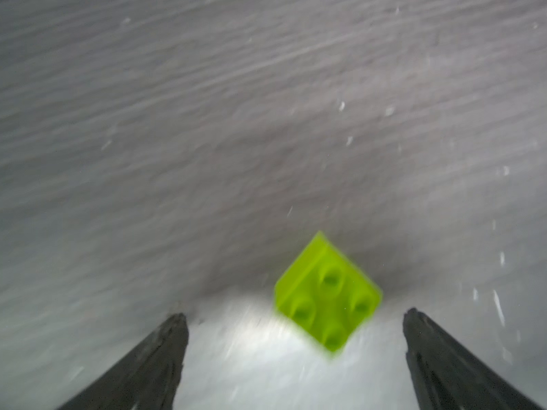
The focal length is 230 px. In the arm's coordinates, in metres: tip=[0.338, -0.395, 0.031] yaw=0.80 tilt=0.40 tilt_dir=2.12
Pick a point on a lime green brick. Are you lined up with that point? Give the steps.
Lime green brick: at (340, 298)
Where the gripper would land: (290, 311)
Offset right in the image ≈ 0.019 m
Offset up in the image ≈ 0.014 m
Image right, in the arm's axes = (cos(yaw), sin(yaw)) = (cos(0.80), sin(0.80)) = (0.697, 0.717)
Image up, in the arm's axes = (-sin(yaw), cos(yaw)) = (-0.717, 0.697)
Move = offset right × image right + offset up × image up = 0.019 × (0.697, 0.717) + 0.014 × (-0.717, 0.697) = (0.003, 0.023) m
New position = tip + move = (0.338, -0.395) + (0.003, 0.023) = (0.341, -0.372) m
Distance to move = √(0.003² + 0.023²) = 0.023 m
Lined up (within 0.02 m)? 0.023 ≥ 0.02, so no
